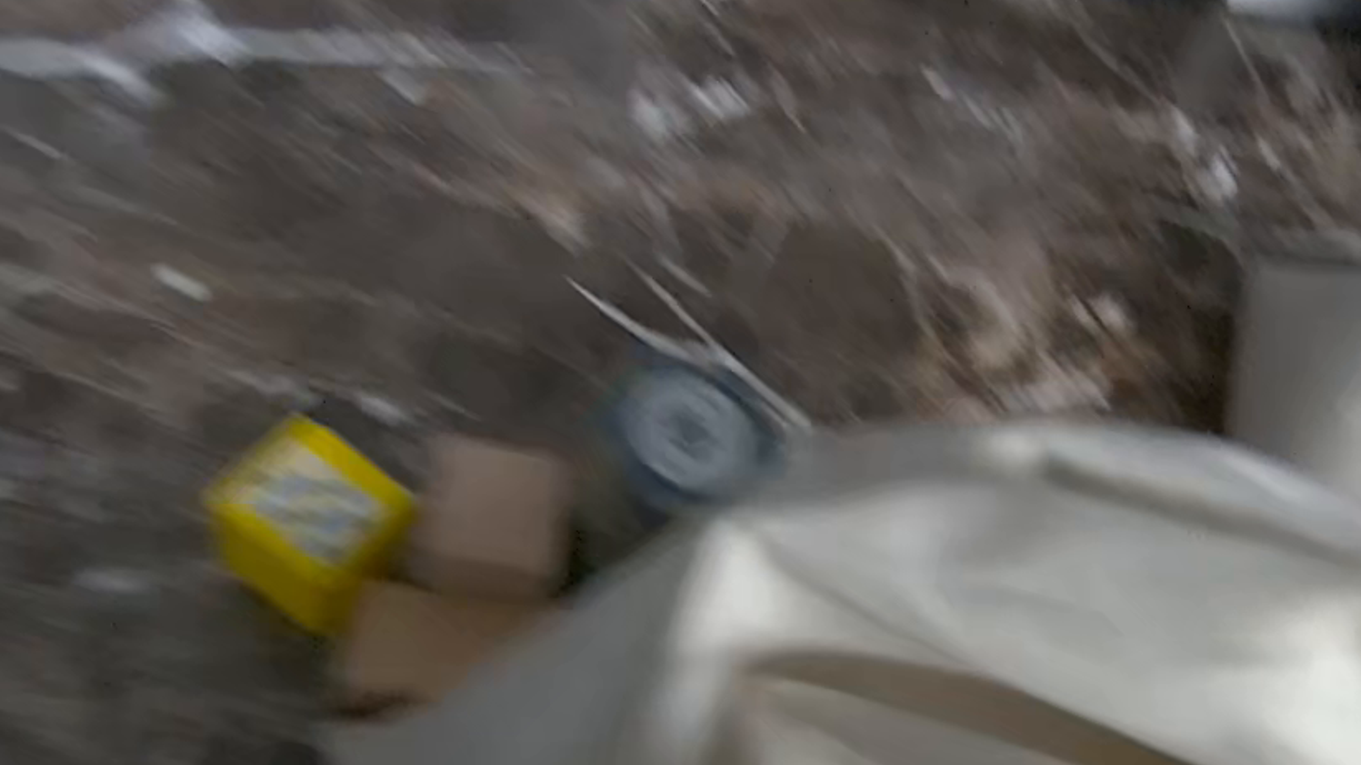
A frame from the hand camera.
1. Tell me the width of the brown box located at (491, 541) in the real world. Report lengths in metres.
approx. 0.034 m
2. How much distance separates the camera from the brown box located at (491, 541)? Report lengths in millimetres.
approx. 254 mm
